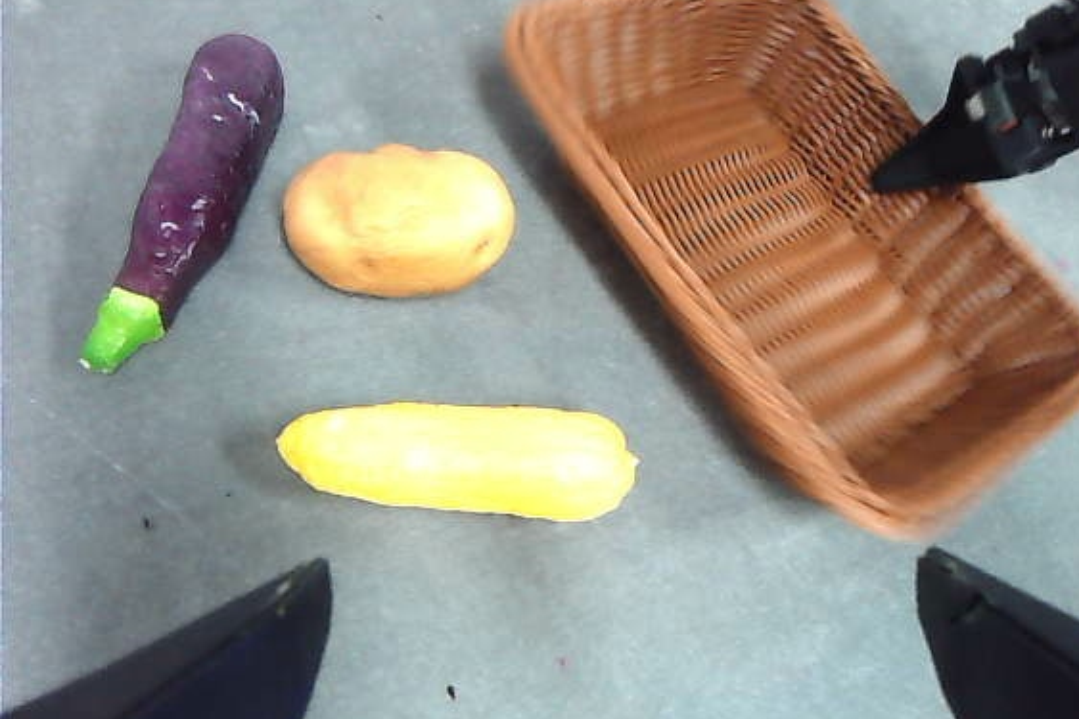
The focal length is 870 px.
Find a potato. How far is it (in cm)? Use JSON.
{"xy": [393, 221], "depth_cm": 34.6}
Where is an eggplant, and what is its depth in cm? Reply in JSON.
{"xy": [227, 117], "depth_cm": 36.3}
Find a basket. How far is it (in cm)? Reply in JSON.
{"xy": [888, 342], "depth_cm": 45.6}
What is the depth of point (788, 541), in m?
0.39
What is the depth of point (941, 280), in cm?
45.4
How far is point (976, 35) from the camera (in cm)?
64.8
